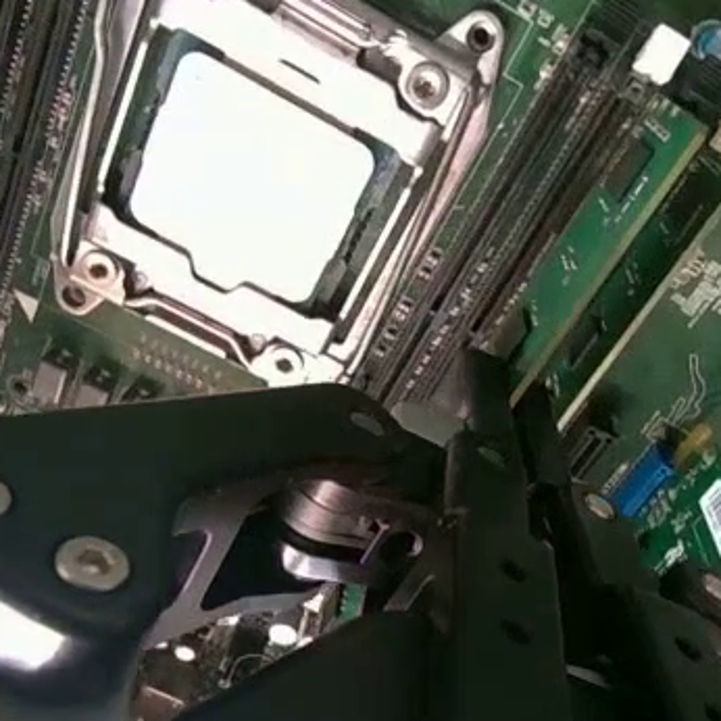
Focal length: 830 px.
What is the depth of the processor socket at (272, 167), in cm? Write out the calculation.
True size ≈ 7.6 cm
Endpoints: (86, 116), (439, 214)
Size in pixels = √((439 - 86)² + (214 - 116)²) = 366 px
Distance = focal length × true size / size in pixels = 830 × 7.6 / 366 = 17.2 cm
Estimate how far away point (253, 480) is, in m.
0.099
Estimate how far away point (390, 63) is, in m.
0.160
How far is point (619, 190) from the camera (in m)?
0.154
